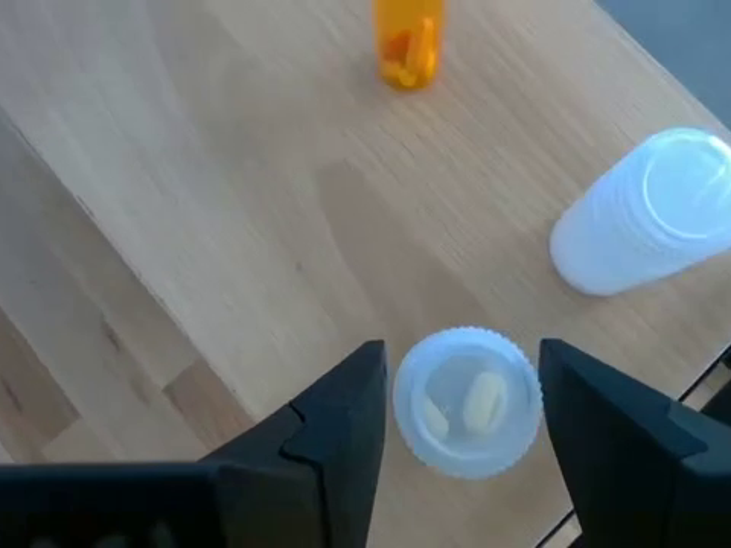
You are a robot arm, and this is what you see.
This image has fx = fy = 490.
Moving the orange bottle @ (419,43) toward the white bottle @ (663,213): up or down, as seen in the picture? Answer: Down
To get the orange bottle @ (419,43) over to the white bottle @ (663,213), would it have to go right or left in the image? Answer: Right
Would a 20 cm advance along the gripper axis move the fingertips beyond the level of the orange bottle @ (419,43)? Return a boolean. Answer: True
